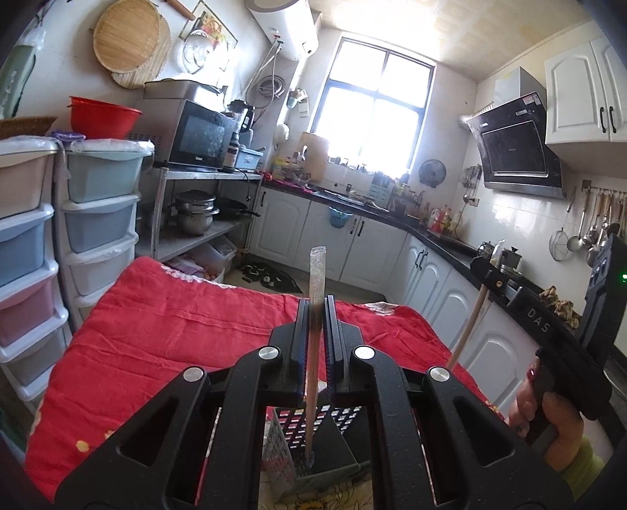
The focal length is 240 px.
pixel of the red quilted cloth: column 176, row 314
